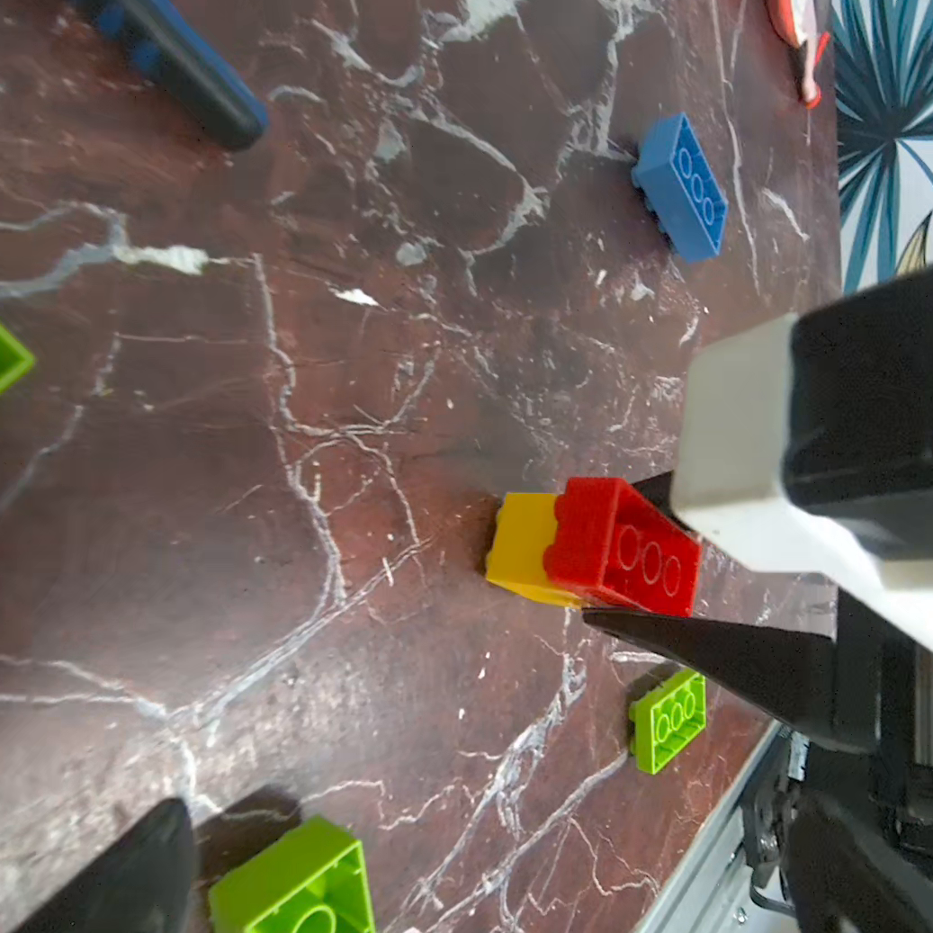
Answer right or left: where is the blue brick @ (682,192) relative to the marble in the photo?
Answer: right
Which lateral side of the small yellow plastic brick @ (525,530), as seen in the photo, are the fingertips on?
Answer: left
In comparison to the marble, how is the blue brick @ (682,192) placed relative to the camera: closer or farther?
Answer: farther
